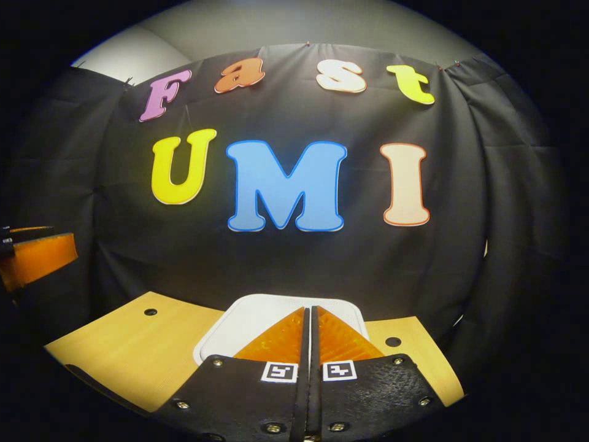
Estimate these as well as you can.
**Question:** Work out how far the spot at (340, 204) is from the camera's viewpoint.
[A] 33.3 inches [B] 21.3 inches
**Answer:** B

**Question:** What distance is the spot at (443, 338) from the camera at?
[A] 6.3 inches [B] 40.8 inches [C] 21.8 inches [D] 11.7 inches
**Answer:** C

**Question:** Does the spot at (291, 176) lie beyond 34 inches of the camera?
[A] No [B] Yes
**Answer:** A

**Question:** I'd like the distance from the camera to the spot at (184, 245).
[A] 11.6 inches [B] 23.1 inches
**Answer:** B

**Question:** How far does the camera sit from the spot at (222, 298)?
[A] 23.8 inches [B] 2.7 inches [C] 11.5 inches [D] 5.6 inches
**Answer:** A

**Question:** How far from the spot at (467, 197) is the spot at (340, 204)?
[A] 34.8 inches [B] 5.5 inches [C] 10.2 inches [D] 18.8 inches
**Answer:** D

